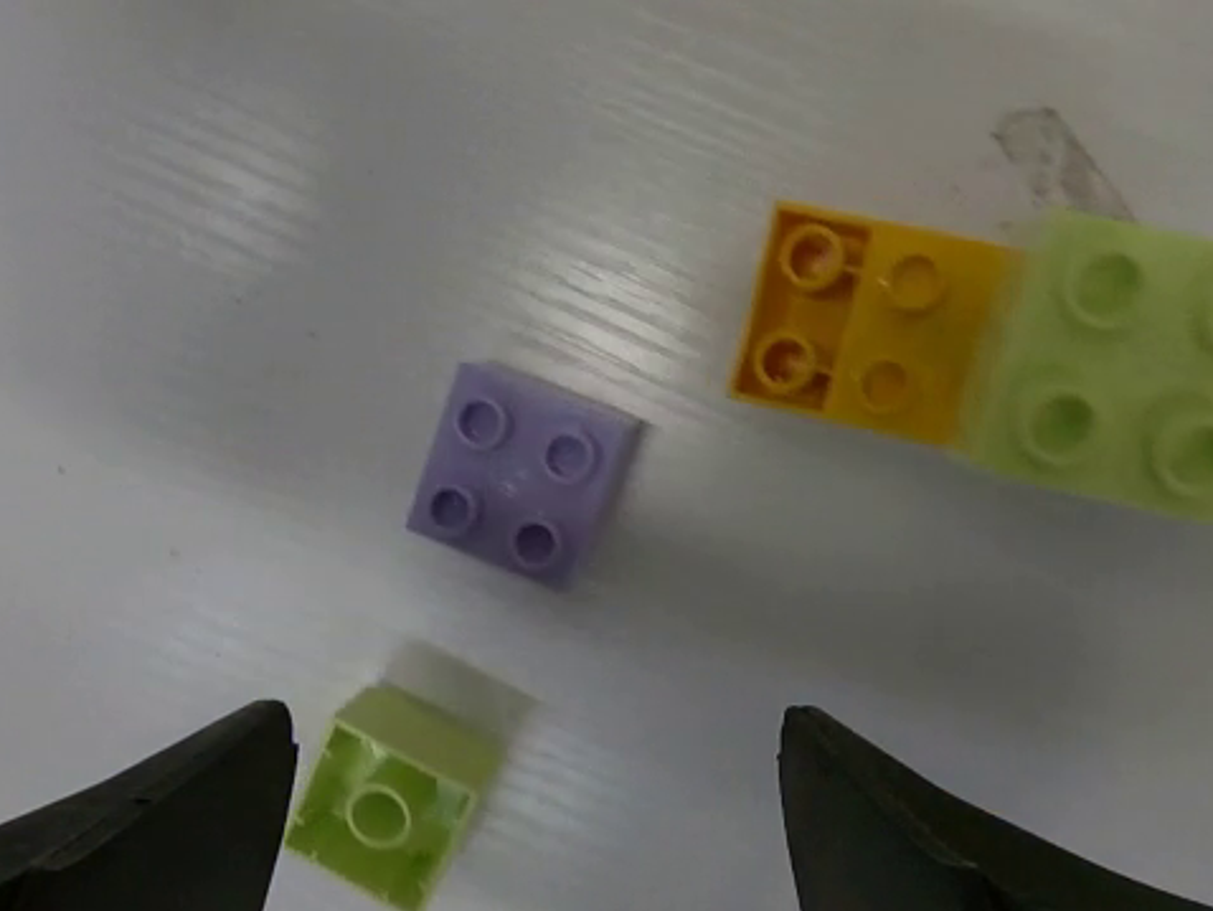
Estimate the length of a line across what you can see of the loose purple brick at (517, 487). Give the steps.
Real size ≈ 3.2 cm
Edges: (489, 561), (557, 386)
Size in the image = sqrt((557 - 489)^2 + (561 - 386)^2) = 188 px
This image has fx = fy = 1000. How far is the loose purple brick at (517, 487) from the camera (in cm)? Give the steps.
Depth = focal length * real size / size in the image = 1000 * 3.2 / 188 = 17.0 cm
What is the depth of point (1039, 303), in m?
0.116
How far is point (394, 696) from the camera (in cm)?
20.2
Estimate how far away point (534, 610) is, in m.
0.196
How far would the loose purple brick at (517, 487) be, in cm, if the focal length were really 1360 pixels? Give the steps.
Depth = focal length * real size / size in the image = 1360 * 3.2 / 188 = 23.1 cm
